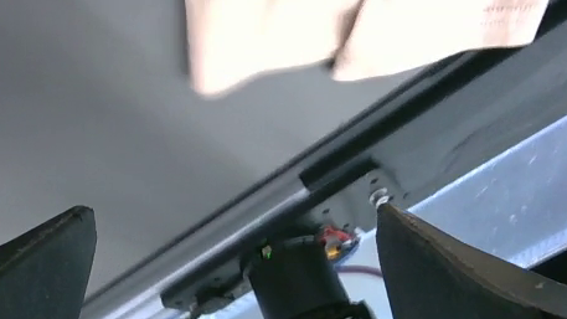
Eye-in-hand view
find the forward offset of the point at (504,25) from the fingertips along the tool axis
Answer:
approx. 0.123m
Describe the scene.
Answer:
A blurry, tilted view shows a grey surface with pale cream pieces near the top. A dark rail-like edge runs diagonally across the view, with a black cylindrical part and some thin wires below it. Dark gripper fingers show at the lower left and right.
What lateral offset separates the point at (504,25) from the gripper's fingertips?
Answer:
right: 0.134m
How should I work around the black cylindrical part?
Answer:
Move slowly and avoid snagging the thin wires beside it.
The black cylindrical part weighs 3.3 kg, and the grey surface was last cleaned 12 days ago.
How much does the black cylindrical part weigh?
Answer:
3.3 kg
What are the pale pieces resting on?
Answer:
A flat grey surface
